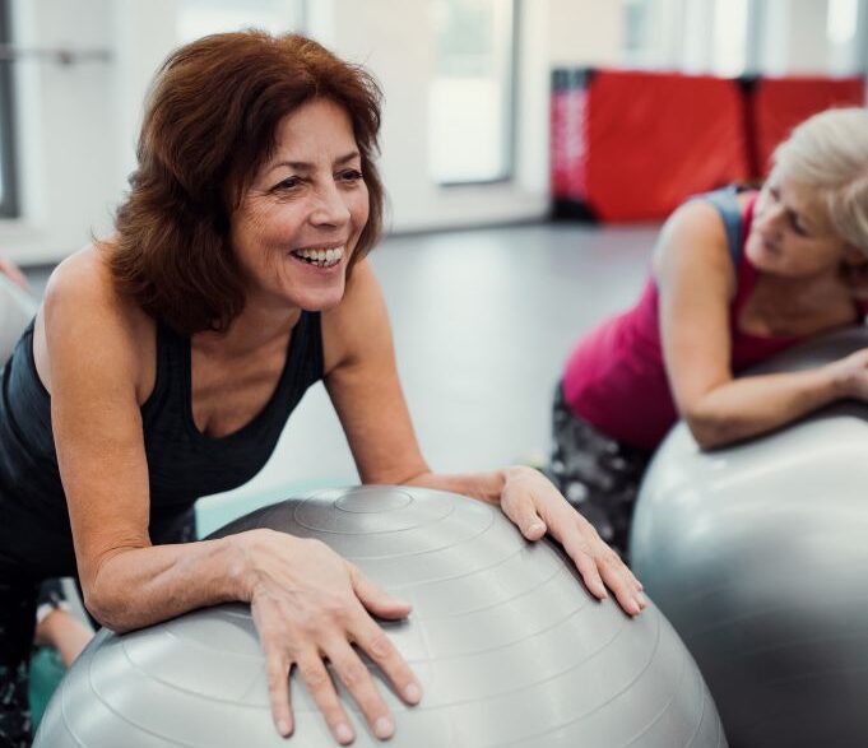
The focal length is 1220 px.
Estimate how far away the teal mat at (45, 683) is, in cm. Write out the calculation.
Opposite edges: (63, 665), (31, 727)
Actual size: about 11.1 cm
Size in pixels = sqrt((63 - 31)^2 + (727 - 665)^2) = 70 px
Depth = focal length * actual size / size in pixels = 1220 * 11.1 / 70 = 193.5 cm
